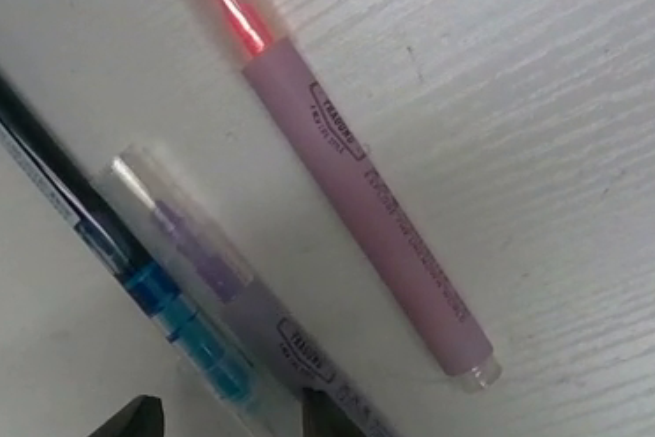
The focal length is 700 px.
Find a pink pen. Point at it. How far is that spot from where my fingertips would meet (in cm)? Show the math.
Where the fingertips would meet: at (232, 408), depth ≈ 14.9 cm
Pink pen: at (301, 110), depth ≈ 13.4 cm
Ahead = object depth - fingertip depth = 13.4 - 14.9 = -1.5 cm
Right of the fingertips ≈ 1.4 cm
Down from the fingertips ≈ -5.9 cm
Straight-line distance = sqrt(ahead^2 + right^2 + down^2) = sqrt((-1.5)^2 + 1.4^2 + (-5.9)^2) = 6.2 cm
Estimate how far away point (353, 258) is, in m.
0.151
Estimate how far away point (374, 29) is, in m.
0.135
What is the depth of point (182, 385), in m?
0.169
